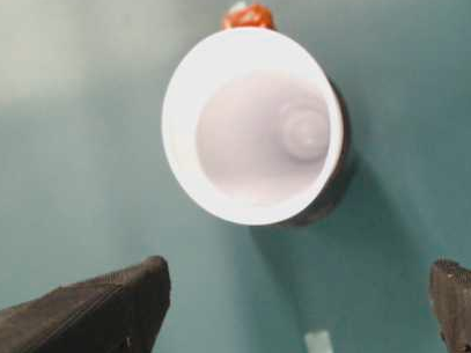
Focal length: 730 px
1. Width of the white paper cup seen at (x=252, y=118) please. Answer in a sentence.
The white paper cup seen at (x=252, y=118) has a width of 76 mm.
